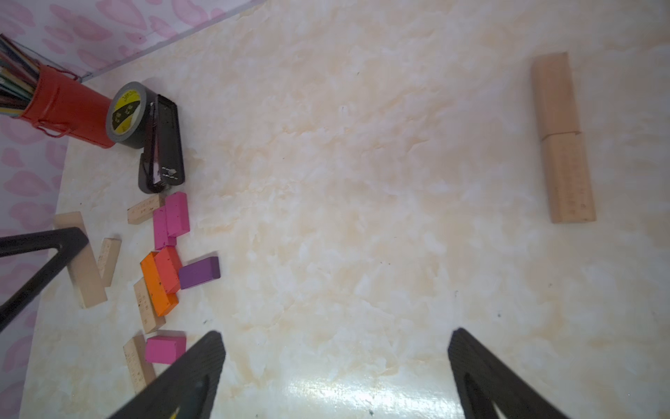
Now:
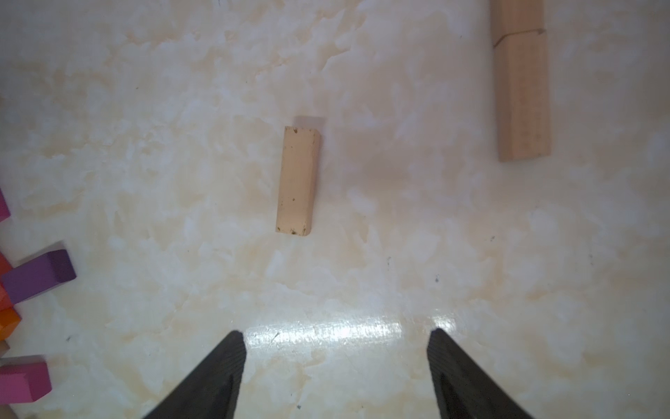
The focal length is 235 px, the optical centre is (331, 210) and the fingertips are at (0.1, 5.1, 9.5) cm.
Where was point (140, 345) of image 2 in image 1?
[253, 335]
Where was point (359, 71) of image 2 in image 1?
[436, 154]
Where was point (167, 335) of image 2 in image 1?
[274, 330]
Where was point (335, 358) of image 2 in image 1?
[406, 372]
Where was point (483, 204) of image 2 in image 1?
[539, 255]
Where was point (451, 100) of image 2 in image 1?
[508, 175]
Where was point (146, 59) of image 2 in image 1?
[292, 142]
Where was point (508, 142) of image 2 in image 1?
[557, 208]
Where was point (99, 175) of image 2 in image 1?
[249, 210]
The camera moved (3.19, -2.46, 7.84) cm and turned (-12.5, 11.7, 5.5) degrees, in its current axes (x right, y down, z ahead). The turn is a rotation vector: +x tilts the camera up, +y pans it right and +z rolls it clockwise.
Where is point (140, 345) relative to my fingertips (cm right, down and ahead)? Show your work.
Same point in image 1: (253, 335)
Lens distortion: small
Corrected for the turn = (253, 335) rotated by (12.5, -11.7, -5.5) degrees = (216, 291)
Parallax in x = 216 - 140 = 76 px
Pixels from centre = 216 - 331 = -115 px
Depth = (focal length * move right - pixels from centre * move ahead) / parallax = (235 * 3.19 - (-115) * 7.84) / 76 = (749.65 - (-901.6)) / 76 = 1651.25 / 76 = 21.7 cm
Right of the camera: about -17.8 cm
Down from the camera: about 11.7 cm
Offset = (right, down, depth) - fingertips = (-17.8, 11.7, 21.7) - (0.1, 5.1, 9.5) = (-17.9, 6.6, 12.2) cm
Between the fingers? no
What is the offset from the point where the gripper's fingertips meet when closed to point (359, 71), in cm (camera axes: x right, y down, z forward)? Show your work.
Same point in image 1: (436, 154)
Lens distortion: small, but non-square pixels can throw off triangulation
Depth: about 18.0 cm
Right of the camera: about 2.2 cm
Down from the camera: about -9.9 cm
Offset = (right, down, depth) - fingertips = (2.2, -9.9, 18.0) - (0.1, 5.1, 9.5) = (2.1, -15.0, 8.5) cm
Between the fingers? no
